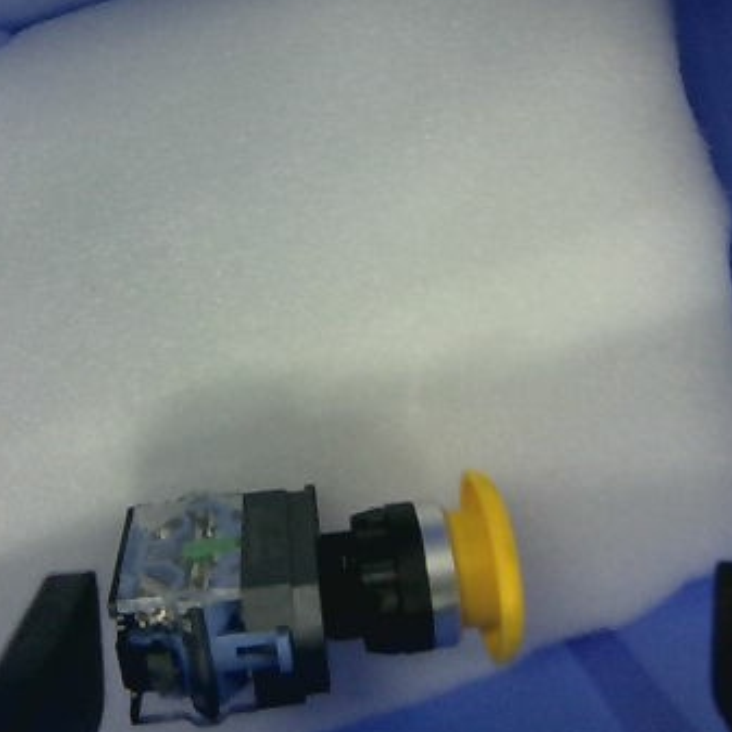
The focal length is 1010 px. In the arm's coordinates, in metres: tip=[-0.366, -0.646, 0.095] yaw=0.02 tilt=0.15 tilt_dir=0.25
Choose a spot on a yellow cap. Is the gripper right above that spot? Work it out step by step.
Yellow cap: pixel (478, 528)
Going straight down, the gripper lands at: (365, 519)
Gap right in the image ≈ 0.020 m
Gap up in the image ≈ -0.001 m
Image right, in the arm's axes = (cos(yaw), sin(yaw)) = (cos(0.02), sin(0.02)) = (1.000, 0.020)
Image up, in the arm's axes = (-sin(yaw), cos(yaw)) = (-0.020, 1.000)
Move = gap right × image right + gap up × image up = 0.020 × (1.000, 0.020) + (-0.001) × (-0.020, 1.000) = (0.020, -0.001) m
Goal = tip + move = (-0.366, -0.646) + (0.020, -0.001) = (-0.346, -0.647) m
Distance to move = √(0.020² + (-0.001)²) = 0.02002 m
Lined up (within 0.02 m)? 0.02002 ≥ 0.02, so no
